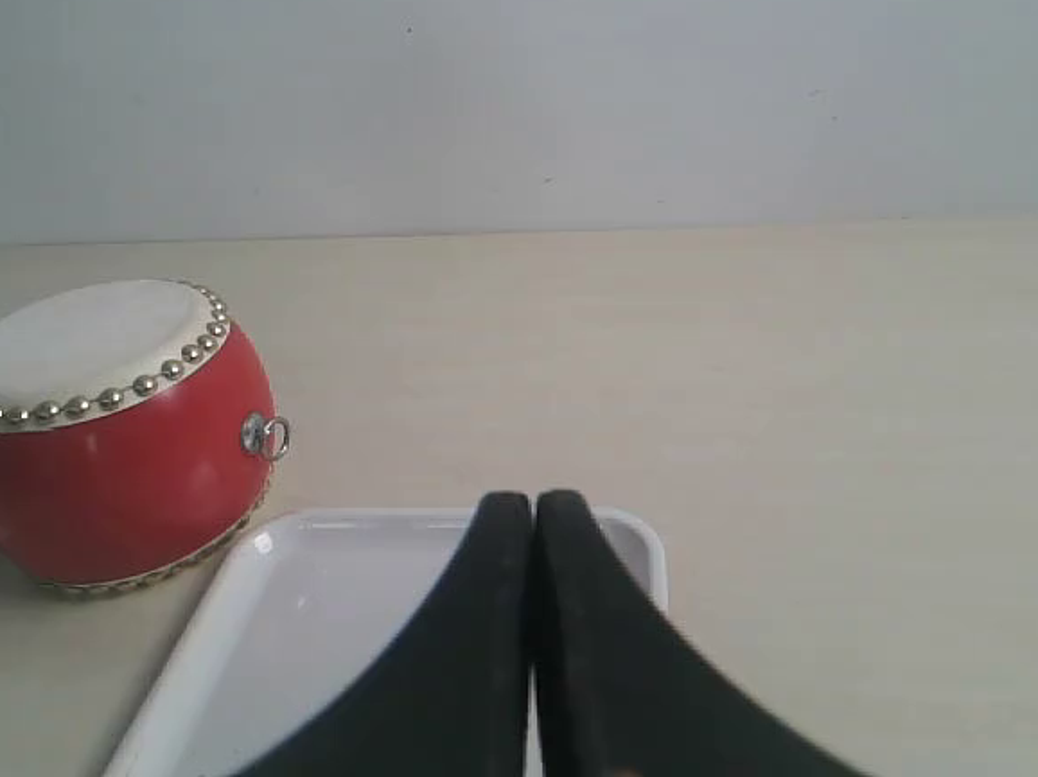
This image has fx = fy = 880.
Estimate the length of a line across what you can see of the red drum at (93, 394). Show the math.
Real span ~ 13.8 cm
Endpoints: (51, 296), (170, 571)
Span in pixels = sqrt((170 - 51)**2 + (571 - 296)**2) = 300 px
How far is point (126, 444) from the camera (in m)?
0.353
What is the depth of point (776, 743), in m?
0.064
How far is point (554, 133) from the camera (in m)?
0.636
